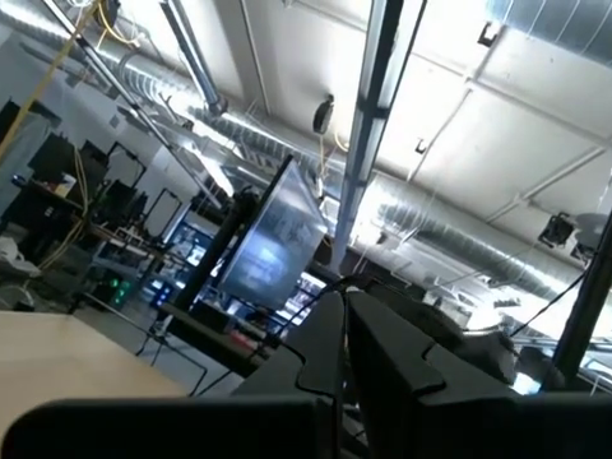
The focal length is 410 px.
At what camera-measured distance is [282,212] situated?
50.19 inches

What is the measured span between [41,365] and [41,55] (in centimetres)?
590.7

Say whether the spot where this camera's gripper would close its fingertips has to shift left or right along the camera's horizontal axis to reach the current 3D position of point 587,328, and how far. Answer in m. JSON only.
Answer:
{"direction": "right", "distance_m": 0.504}

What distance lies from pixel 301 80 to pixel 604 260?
9.844 ft

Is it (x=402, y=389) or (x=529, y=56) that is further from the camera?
(x=529, y=56)

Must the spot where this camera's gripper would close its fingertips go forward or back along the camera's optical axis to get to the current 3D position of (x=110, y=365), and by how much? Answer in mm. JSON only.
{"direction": "forward", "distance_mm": 342}

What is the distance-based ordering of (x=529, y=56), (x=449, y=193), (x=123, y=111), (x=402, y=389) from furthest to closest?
1. (x=123, y=111)
2. (x=449, y=193)
3. (x=529, y=56)
4. (x=402, y=389)

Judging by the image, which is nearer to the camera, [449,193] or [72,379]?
[72,379]

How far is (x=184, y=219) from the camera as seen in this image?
4727mm

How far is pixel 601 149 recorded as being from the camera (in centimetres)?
248.1

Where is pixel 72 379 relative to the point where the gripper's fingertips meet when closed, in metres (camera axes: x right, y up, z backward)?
(-0.223, -0.116, -0.261)

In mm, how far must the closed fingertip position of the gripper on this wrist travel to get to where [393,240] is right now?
4513

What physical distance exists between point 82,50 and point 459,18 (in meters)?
3.709

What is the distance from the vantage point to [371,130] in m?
2.612

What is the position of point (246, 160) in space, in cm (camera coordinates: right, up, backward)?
(-67.1, 78.3, -467.1)

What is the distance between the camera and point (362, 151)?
284.8 centimetres

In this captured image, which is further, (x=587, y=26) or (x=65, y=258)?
(x=65, y=258)

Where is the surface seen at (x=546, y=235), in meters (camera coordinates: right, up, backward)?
(1.950, -0.047, -3.344)

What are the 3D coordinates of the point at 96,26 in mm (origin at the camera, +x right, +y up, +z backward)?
(-2056, 1992, -4013)

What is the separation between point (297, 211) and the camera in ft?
4.515

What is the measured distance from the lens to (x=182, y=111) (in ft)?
14.144

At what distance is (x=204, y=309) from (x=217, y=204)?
3894 mm

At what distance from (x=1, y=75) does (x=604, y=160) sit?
6.192m

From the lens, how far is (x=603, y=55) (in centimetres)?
157.3

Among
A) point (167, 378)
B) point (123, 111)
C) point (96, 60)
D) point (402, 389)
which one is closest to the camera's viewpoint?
point (402, 389)

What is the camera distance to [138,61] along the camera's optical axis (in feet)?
13.464

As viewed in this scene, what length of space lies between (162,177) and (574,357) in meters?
4.750
